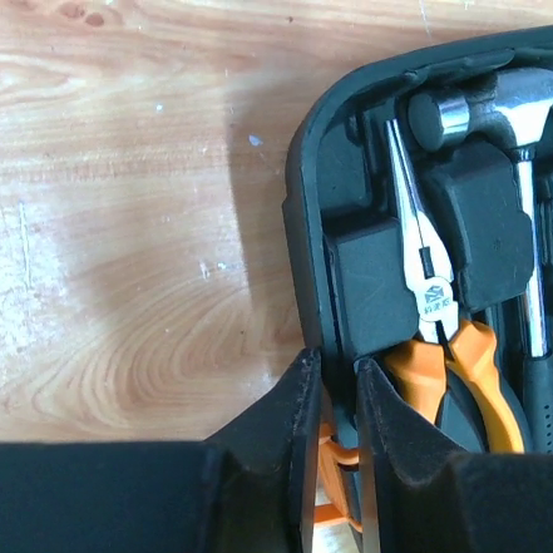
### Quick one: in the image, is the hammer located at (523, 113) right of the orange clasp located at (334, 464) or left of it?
right

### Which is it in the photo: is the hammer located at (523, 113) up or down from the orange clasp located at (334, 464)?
up

